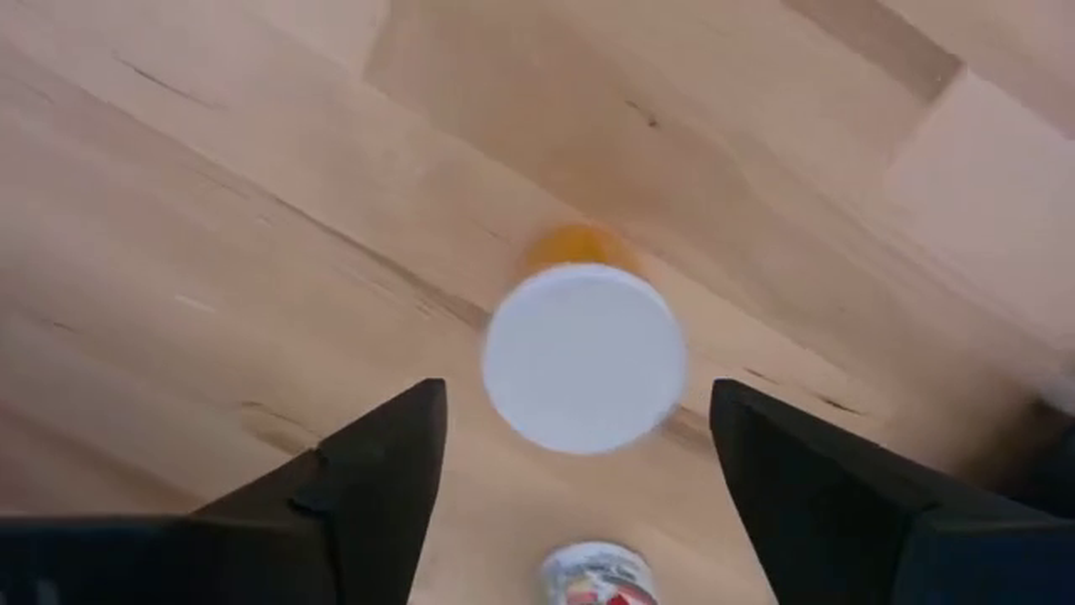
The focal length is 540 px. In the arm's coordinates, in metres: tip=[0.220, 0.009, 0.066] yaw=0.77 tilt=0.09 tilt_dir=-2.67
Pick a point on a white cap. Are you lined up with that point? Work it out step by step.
White cap: pixel (583, 357)
Spot straight below the gripper: (586, 372)
Error right in the picture ≈ -0.001 m
Error up in the picture ≈ 0.004 m
Picture right, in the arm's axes = (cos(yaw), sin(yaw)) = (cos(0.77), sin(0.77)) = (0.718, 0.696)
Picture up, in the arm's axes = (-sin(yaw), cos(yaw)) = (-0.696, 0.718)
Move = error right * picture right + error up * picture up = -0.001 * (0.718, 0.696) + 0.004 * (-0.696, 0.718) = (-0.004, 0.002) m
Target = tip + move = (0.220, 0.009) + (-0.004, 0.002) = (0.216, 0.011) m
Length of the move = sqrt((-0.004)^2 + 0.002^2) = 0.004 m
Lined up (within 0.02 m)? 0.004 < 0.02, so yes
